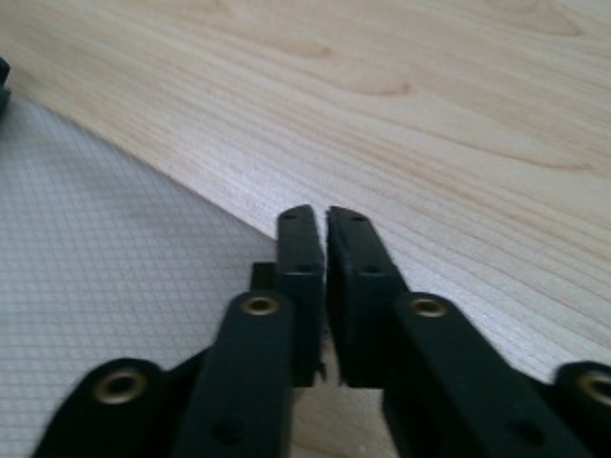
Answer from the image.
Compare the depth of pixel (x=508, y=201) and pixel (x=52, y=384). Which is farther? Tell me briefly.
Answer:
Of the two, pixel (x=508, y=201) and pixel (x=52, y=384), the farther is pixel (x=508, y=201).
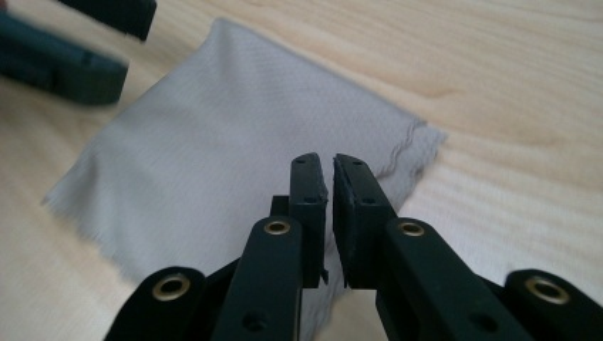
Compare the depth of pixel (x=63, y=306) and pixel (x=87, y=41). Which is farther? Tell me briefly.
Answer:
Of the two, pixel (x=63, y=306) and pixel (x=87, y=41), the farther is pixel (x=87, y=41).
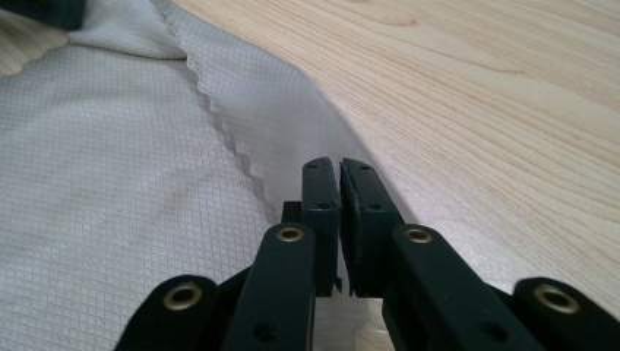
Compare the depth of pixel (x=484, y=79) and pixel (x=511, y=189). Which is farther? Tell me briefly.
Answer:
Of the two, pixel (x=484, y=79) and pixel (x=511, y=189), the farther is pixel (x=484, y=79).
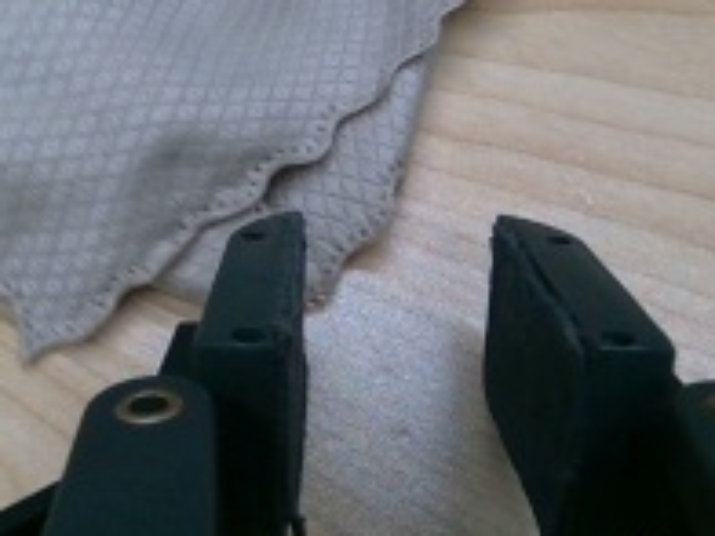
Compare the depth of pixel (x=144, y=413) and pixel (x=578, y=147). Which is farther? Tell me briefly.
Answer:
Of the two, pixel (x=144, y=413) and pixel (x=578, y=147), the farther is pixel (x=578, y=147).
